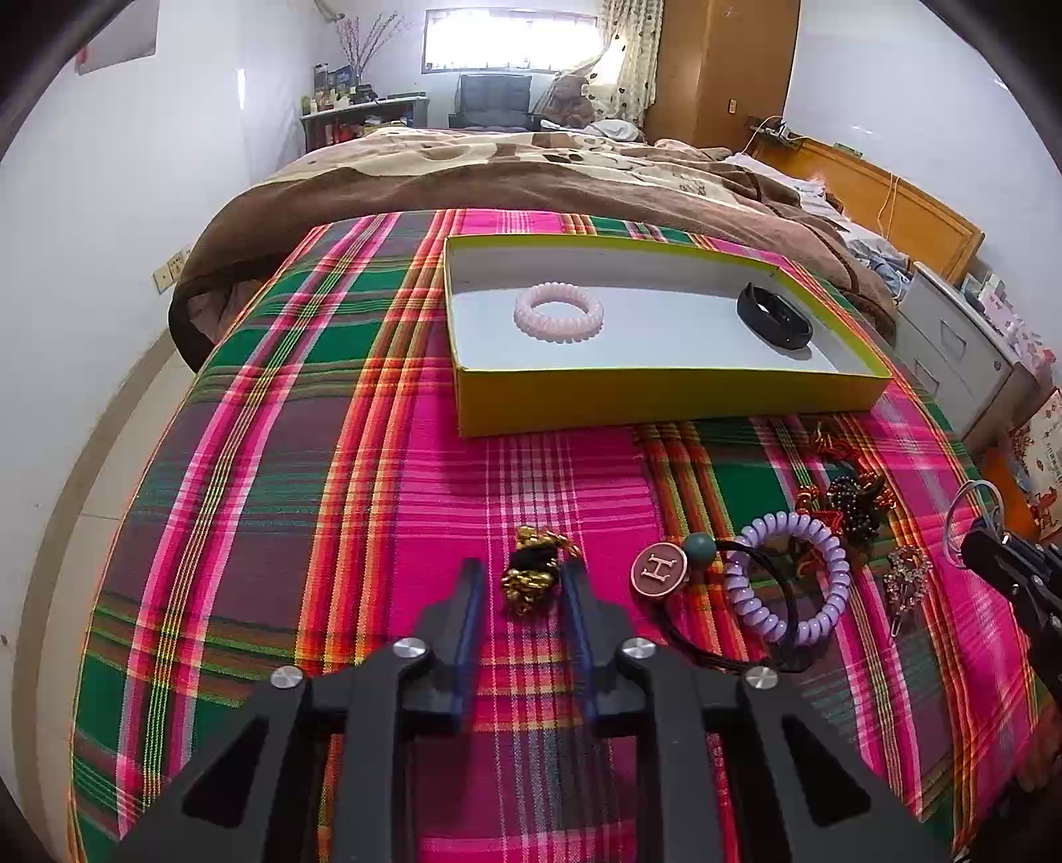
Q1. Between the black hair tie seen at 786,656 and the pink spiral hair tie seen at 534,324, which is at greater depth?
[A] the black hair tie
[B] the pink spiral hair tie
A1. B

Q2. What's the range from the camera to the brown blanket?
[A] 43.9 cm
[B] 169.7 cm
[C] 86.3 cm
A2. C

